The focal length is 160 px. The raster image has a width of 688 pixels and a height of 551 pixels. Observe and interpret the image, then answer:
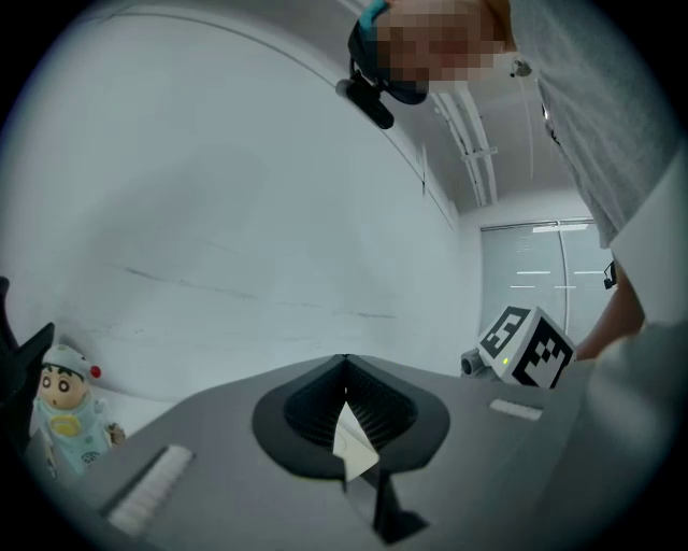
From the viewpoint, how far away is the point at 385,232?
0.781m

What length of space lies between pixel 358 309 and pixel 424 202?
1026 mm

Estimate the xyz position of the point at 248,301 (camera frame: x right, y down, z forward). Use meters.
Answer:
(-0.247, 0.072, 0.384)

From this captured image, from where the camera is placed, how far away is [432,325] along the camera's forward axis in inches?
49.38

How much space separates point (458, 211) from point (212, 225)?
8.639 ft

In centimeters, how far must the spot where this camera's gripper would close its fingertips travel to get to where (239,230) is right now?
40.5

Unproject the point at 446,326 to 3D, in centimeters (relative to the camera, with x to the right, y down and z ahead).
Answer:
(107.2, 54.7, 148.2)

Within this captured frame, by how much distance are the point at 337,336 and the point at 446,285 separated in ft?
4.724

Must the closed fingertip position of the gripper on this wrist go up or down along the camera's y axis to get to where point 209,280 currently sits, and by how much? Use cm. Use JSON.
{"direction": "up", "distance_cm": 3.9}

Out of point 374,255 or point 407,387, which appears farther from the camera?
point 374,255

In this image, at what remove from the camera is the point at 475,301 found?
1.688 metres

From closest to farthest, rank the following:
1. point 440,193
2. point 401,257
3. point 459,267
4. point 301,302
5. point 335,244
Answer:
point 301,302, point 335,244, point 401,257, point 440,193, point 459,267

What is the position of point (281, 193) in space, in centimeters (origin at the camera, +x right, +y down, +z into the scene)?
(-18.3, -23.8, 42.9)

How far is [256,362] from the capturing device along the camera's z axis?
0.391m

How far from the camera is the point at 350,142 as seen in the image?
1.993ft

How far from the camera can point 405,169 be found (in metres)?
0.951

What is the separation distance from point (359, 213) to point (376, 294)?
370 mm

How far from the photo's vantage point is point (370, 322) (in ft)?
2.337

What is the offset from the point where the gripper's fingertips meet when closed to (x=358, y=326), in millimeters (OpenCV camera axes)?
(54, 168, 552)

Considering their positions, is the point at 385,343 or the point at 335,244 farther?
the point at 385,343

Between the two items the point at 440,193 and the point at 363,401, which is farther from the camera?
the point at 440,193

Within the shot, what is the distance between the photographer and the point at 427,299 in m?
1.182

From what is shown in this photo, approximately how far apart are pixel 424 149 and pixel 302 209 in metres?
1.562

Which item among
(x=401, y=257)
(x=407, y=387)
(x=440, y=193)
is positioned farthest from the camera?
(x=440, y=193)

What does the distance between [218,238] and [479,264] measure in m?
2.456

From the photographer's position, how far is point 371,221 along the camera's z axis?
0.706m

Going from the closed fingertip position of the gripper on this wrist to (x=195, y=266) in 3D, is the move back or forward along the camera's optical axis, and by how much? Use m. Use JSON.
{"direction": "forward", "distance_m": 0.186}
